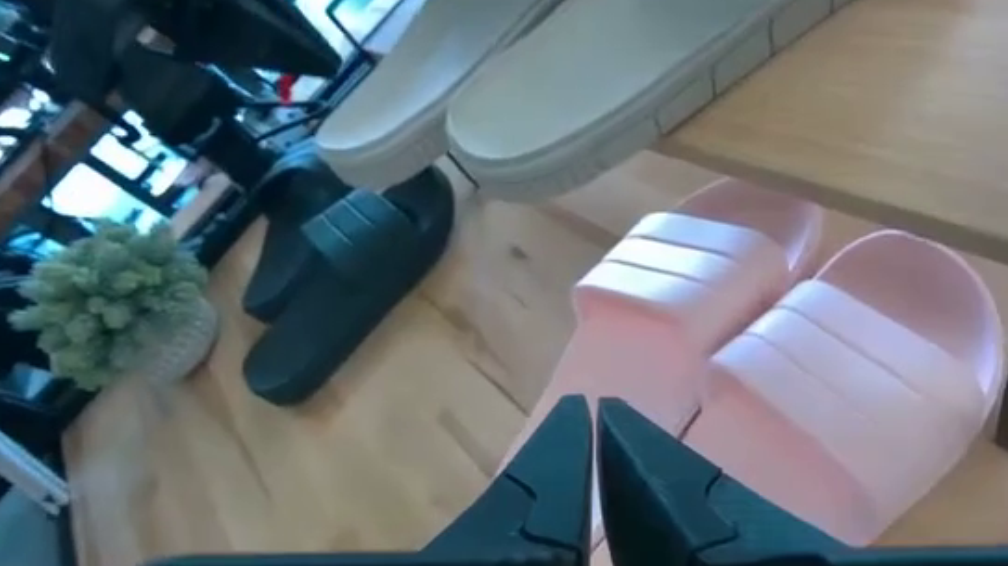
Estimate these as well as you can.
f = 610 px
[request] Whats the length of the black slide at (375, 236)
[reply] 23.1 cm
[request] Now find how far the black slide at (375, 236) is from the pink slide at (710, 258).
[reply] 27.2 cm
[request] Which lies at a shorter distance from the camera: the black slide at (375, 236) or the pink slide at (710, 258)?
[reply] the pink slide
